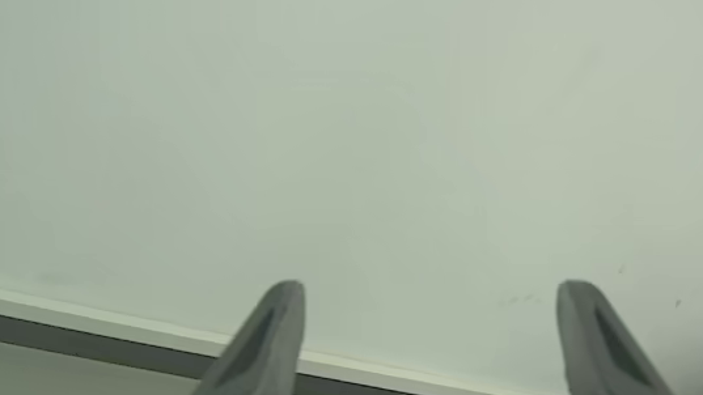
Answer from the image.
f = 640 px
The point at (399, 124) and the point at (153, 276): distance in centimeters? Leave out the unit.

30.3

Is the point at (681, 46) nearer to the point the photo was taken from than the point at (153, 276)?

Yep.

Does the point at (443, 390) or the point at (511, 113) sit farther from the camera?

point at (443, 390)

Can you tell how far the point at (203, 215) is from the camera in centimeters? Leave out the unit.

65.3

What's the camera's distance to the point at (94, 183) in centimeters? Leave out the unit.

63.7

